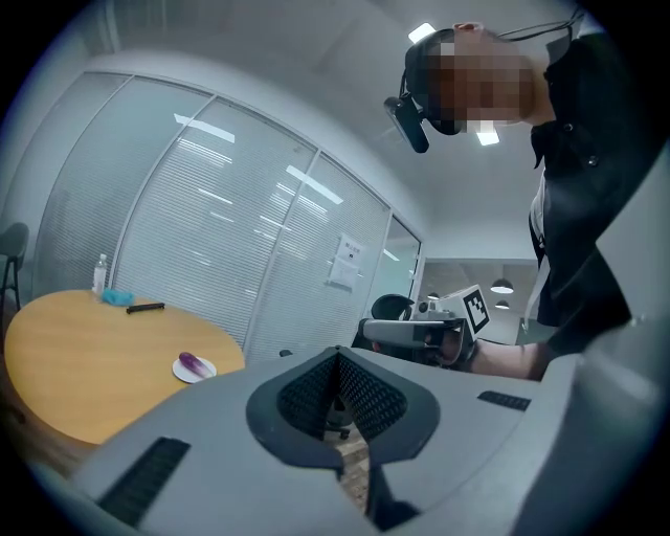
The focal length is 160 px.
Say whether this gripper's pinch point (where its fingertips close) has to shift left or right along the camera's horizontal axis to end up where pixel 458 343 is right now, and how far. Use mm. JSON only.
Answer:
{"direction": "right", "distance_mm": 155}

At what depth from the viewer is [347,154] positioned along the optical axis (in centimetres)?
150.8

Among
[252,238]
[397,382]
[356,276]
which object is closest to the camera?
[397,382]

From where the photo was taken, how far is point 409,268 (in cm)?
227.0

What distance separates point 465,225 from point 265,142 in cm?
315.8

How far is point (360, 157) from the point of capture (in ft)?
5.314

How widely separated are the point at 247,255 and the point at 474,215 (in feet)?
11.488

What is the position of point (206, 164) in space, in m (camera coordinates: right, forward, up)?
(-0.919, 0.824, 0.746)

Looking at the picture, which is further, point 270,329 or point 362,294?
point 362,294

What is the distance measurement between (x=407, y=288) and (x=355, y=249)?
1.212 metres

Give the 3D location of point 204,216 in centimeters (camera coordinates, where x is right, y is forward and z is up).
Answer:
(-88.2, 86.3, 35.7)

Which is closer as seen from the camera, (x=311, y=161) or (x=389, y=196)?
(x=311, y=161)

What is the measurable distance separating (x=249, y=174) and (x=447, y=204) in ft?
10.336

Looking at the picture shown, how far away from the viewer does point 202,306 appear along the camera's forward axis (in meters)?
0.879

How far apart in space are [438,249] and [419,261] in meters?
0.467

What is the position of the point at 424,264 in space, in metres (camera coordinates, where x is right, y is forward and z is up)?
(1.513, 2.472, 0.075)

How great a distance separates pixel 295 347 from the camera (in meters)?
1.261

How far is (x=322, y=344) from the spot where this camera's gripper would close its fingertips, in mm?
1469

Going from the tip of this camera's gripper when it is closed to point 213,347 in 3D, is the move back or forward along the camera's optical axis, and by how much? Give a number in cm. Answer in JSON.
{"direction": "forward", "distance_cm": 47.2}

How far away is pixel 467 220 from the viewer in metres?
2.295

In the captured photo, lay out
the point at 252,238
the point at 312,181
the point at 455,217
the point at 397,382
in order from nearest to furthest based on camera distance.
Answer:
the point at 397,382, the point at 252,238, the point at 312,181, the point at 455,217

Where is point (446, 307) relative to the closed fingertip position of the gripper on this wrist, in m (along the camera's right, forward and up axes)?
(0.159, 0.096, -0.005)

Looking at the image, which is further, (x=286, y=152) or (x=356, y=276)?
(x=356, y=276)

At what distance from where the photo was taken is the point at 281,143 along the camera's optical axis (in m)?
1.109

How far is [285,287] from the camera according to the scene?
1204mm

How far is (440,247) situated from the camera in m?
2.422

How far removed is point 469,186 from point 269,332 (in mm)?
3385
